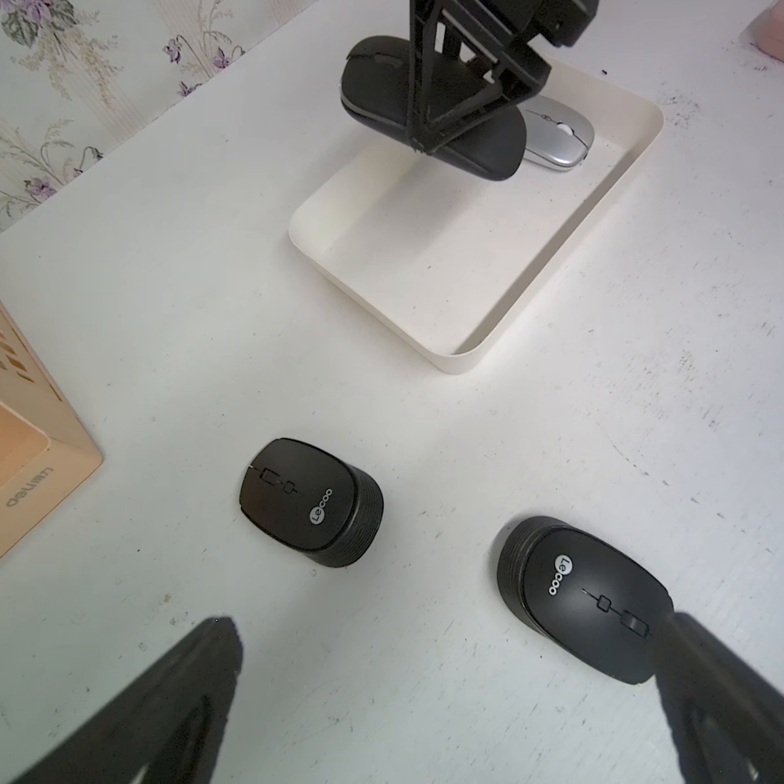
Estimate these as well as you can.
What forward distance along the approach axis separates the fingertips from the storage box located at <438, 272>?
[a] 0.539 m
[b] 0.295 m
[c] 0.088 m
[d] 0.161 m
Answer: b
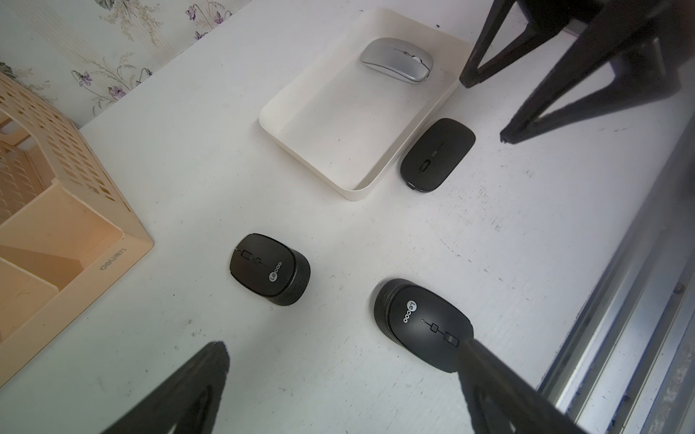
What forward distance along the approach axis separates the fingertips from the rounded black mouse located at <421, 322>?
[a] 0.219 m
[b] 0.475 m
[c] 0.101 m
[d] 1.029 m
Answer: c
